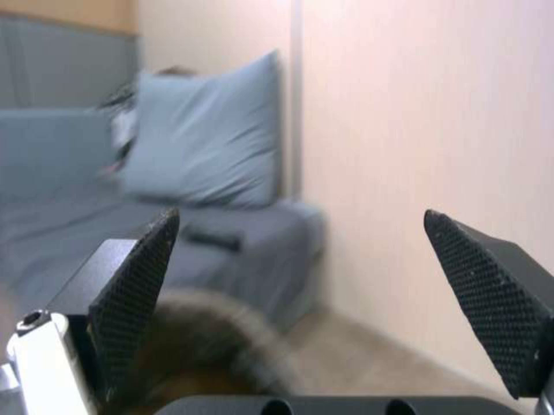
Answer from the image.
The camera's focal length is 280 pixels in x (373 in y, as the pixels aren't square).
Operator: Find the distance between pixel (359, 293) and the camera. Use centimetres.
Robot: 95.9 cm
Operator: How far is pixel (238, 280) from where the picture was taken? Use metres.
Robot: 0.670 m
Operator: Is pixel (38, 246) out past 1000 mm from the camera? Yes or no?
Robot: no
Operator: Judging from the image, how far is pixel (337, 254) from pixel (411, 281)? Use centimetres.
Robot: 25.1 cm
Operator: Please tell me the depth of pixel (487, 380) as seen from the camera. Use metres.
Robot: 0.737 m
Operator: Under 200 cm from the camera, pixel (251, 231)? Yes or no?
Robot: yes
